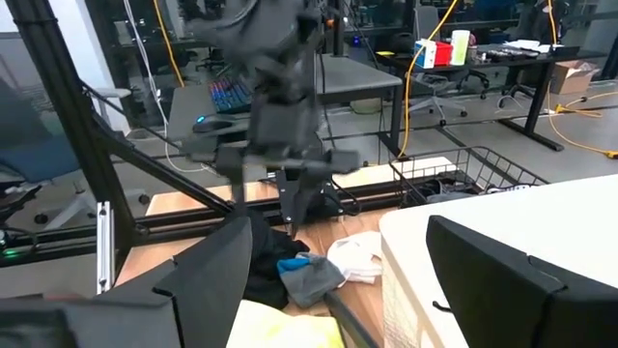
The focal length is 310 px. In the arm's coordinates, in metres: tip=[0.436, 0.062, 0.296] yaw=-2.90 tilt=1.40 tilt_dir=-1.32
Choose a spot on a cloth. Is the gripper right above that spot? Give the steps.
Cloth: at (310, 275)
Going straight down, the gripper lands: below the image
Offset right in the image ~ -0.035 m
Offset up in the image ~ 0.248 m
Image right, in the arm's axes = (cos(yaw), sin(yaw)) = (cos(-2.90), sin(-2.90)) = (-0.971, -0.239)
Image up, in the arm's axes = (-sin(yaw), cos(yaw)) = (0.239, -0.971)
Move = offset right * image right + offset up * image up = -0.035 * (-0.971, -0.239) + 0.248 * (0.239, -0.971) = (0.093, -0.232) m
New position = tip + move = (0.436, 0.062) + (0.093, -0.232) = (0.529, -0.170) m
Distance to move = sqrt(0.093**2 + (-0.232)**2) = 0.250 m
Lined up (within 0.02 m)? 0.250 >= 0.02, so no
